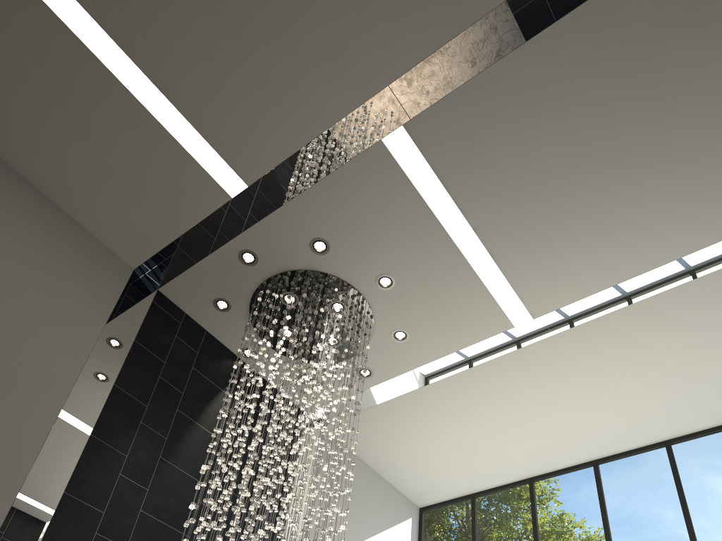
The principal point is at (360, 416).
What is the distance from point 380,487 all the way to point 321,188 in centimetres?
443

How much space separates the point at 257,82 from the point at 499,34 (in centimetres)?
175

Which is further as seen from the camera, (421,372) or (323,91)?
(421,372)

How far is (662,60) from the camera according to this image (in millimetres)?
4125

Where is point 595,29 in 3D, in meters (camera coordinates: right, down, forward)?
(1.55, -2.56, 4.02)

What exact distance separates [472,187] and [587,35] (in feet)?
4.22

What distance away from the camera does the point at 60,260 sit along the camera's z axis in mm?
5353

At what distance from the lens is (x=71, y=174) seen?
17.2 ft

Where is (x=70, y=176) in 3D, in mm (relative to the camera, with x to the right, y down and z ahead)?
(-2512, -2079, 5263)

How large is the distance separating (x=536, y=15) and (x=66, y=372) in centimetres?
438

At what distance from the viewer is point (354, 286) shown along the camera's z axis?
19.4 feet

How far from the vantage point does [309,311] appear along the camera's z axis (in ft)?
18.6

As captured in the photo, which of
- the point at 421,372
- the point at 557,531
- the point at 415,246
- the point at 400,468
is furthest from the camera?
the point at 400,468

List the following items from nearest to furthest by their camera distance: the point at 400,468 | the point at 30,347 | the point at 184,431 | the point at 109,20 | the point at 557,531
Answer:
the point at 109,20 → the point at 30,347 → the point at 184,431 → the point at 557,531 → the point at 400,468

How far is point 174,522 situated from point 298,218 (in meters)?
2.92

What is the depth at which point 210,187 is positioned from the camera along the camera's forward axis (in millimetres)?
5218

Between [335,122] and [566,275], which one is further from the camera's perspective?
[566,275]

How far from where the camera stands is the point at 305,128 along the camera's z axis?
4.73 m

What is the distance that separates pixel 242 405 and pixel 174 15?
2.85 m

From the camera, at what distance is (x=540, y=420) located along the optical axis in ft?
23.7

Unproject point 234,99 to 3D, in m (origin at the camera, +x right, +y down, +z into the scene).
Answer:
(-0.96, -2.40, 4.61)

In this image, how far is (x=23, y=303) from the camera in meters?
4.94

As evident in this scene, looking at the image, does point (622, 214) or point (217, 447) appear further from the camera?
point (217, 447)
